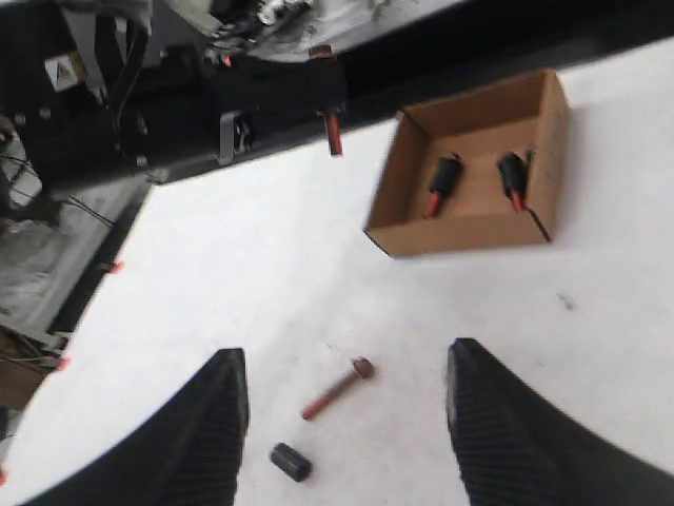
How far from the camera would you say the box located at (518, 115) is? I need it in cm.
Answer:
48.1 centimeters.
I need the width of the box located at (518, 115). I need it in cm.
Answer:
15.6 centimeters, roughly.
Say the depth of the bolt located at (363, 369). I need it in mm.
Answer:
Around 424 millimeters.
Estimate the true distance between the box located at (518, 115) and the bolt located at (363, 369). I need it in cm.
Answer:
Close to 27.0 centimeters.
